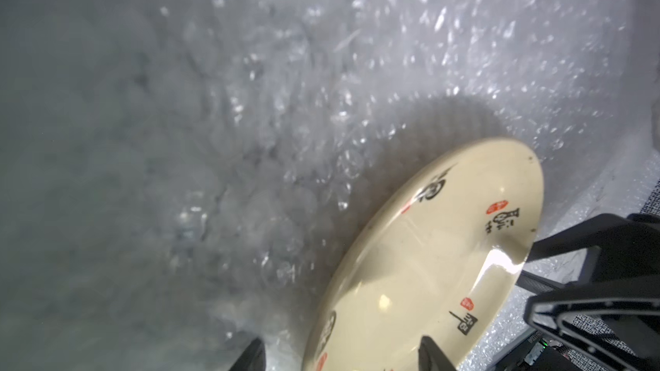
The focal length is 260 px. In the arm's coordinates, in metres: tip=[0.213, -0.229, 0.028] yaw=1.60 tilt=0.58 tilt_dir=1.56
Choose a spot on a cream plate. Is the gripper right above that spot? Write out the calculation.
Cream plate: pixel (425, 276)
Spot straight below the gripper: (327, 334)
Gap right in the image: about 0.058 m
Gap up in the image: about -0.004 m
Image right, in the arm's axes = (cos(yaw), sin(yaw)) = (cos(1.60), sin(1.60)) = (-0.029, 1.000)
Image up, in the arm's axes = (-sin(yaw), cos(yaw)) = (-1.000, -0.029)
Move = gap right * image right + gap up * image up = 0.058 * (-0.029, 1.000) + (-0.004) * (-1.000, -0.029) = (0.002, 0.058) m
New position = tip + move = (0.213, -0.229) + (0.002, 0.058) = (0.215, -0.171) m
Length of the move = sqrt(0.002^2 + 0.058^2) = 0.058 m
Lined up (within 0.02 m)? 0.058 >= 0.02, so no
